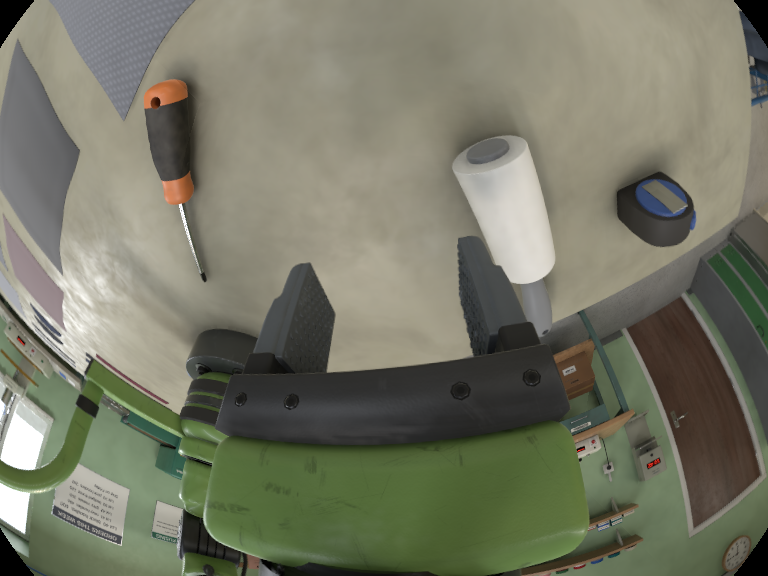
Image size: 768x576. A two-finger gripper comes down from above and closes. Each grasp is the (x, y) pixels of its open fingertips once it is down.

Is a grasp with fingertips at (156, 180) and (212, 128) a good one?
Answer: Yes

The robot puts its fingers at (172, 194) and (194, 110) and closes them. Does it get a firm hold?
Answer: No

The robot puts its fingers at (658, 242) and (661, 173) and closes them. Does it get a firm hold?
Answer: Yes

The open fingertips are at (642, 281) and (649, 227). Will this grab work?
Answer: No

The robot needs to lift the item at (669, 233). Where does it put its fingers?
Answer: [[634, 246], [686, 179]]

